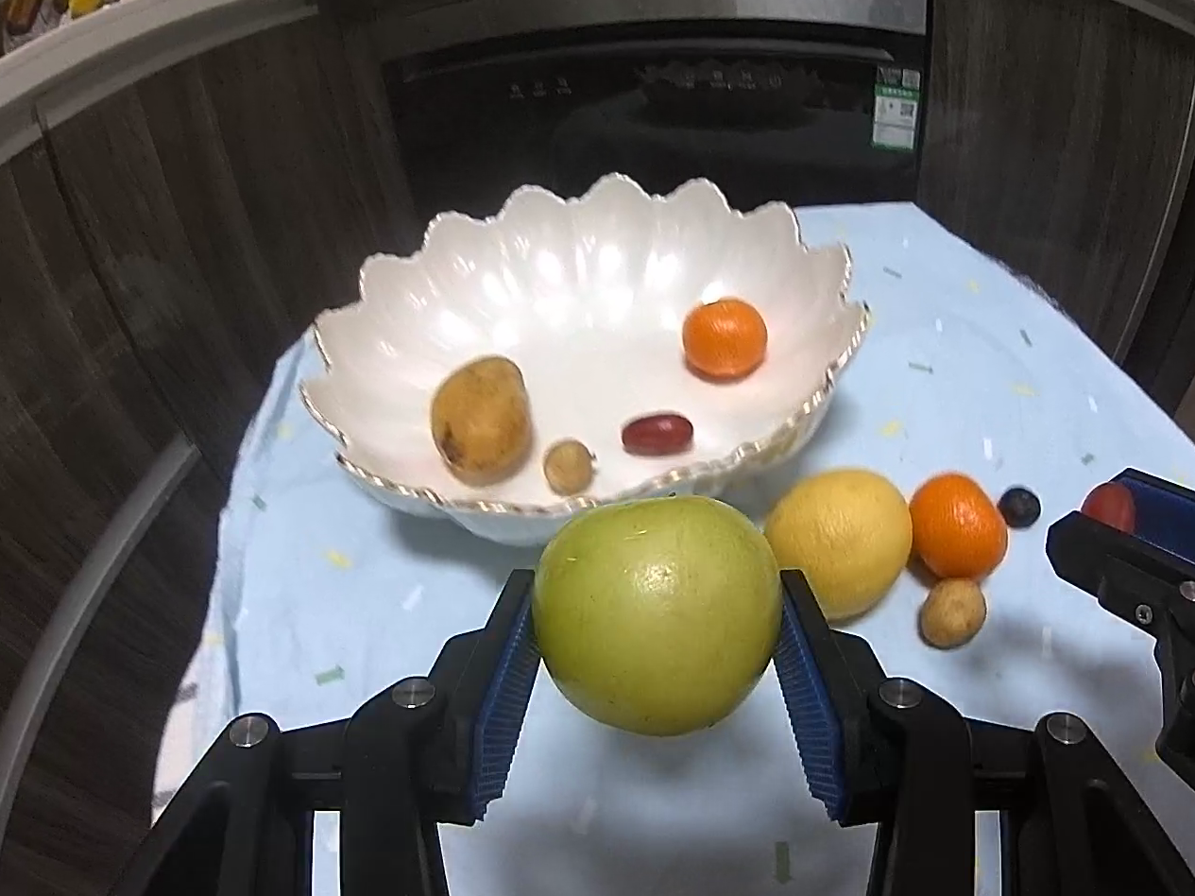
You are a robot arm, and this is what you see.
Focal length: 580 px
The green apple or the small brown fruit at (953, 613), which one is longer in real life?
The green apple
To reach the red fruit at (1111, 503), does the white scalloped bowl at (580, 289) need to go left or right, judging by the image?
Right
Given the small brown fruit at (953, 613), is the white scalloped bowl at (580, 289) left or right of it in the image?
Left
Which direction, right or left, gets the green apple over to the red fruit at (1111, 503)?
Right
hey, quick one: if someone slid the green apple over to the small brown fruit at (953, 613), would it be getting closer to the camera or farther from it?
Farther
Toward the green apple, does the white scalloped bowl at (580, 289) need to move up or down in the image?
Down
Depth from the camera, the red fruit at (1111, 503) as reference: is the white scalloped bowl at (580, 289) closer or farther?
Farther
